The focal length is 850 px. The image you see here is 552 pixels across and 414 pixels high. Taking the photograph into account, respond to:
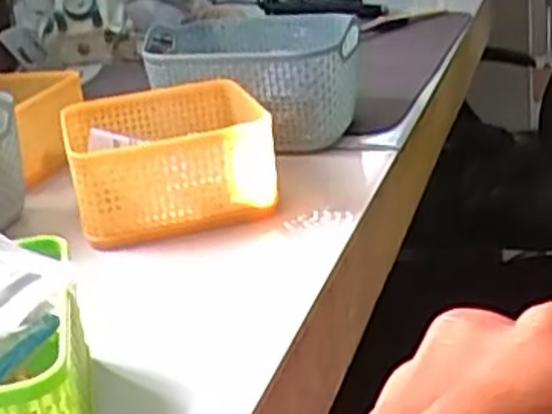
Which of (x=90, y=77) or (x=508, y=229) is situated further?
(x=508, y=229)

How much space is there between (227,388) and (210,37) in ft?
1.02

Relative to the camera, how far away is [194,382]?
576 millimetres

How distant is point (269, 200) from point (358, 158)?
11.9cm

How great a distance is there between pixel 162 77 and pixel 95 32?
0.37 meters

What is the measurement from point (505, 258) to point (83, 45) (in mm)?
727

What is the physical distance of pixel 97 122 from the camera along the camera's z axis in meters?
0.63

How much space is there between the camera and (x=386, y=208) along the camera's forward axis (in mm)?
634

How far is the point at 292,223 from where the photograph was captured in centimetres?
54.1

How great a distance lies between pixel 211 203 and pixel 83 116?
0.15m

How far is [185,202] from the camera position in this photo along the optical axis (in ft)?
1.73

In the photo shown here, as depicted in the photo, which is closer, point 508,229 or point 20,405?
point 20,405

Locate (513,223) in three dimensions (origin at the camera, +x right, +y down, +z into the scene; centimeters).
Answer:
(38.5, 2.7, 140.2)

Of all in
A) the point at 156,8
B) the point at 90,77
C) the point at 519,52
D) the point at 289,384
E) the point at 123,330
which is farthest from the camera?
the point at 519,52

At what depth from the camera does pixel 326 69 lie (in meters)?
0.62

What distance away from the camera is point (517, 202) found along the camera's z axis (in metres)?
1.45

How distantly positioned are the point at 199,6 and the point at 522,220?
2.102 ft

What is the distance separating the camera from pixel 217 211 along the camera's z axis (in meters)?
0.53

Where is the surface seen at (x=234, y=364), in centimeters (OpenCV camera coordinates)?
(-2.8, 10.7, 57.7)

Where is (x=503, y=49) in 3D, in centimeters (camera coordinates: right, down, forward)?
(44.1, -30.6, 166.8)

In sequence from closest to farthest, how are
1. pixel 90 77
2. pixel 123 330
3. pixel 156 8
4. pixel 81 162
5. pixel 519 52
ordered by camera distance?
pixel 81 162 → pixel 123 330 → pixel 90 77 → pixel 156 8 → pixel 519 52

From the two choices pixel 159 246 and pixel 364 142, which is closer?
pixel 159 246

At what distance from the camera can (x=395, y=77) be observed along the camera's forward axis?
2.730 ft
